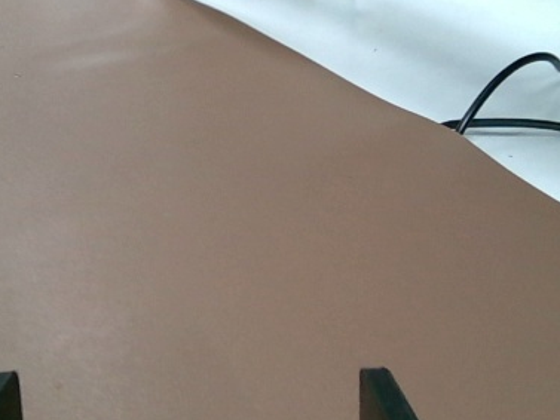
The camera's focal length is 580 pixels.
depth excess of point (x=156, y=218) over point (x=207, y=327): 6 centimetres
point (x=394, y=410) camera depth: 13 centimetres
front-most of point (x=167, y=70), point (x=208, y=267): Point (x=208, y=267)
